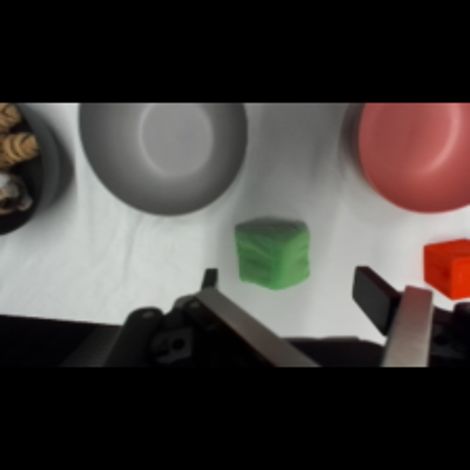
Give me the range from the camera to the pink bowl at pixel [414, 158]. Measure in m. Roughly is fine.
0.31 metres.

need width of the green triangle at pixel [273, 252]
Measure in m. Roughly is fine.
Around 0.10 metres across.

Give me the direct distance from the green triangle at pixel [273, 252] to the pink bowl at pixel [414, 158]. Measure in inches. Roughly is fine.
It comes to 8 inches.

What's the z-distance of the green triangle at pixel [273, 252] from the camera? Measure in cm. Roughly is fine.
Depth: 32 centimetres.

